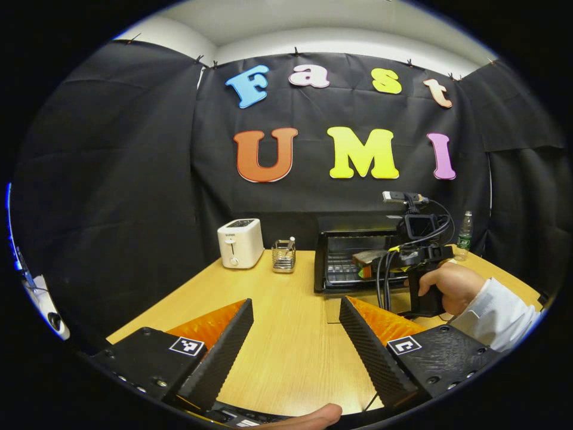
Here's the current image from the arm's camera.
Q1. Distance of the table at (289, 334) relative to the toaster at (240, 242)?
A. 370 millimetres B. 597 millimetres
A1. A

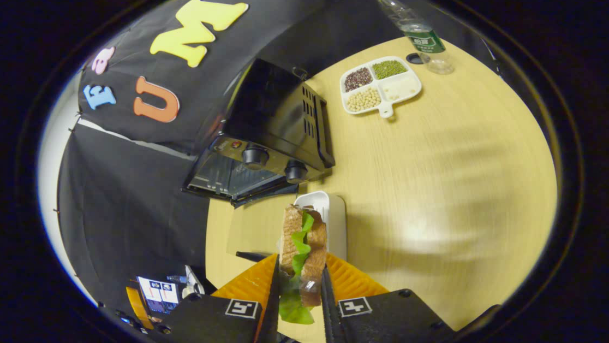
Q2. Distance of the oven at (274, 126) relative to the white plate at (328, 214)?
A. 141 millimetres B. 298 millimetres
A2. A

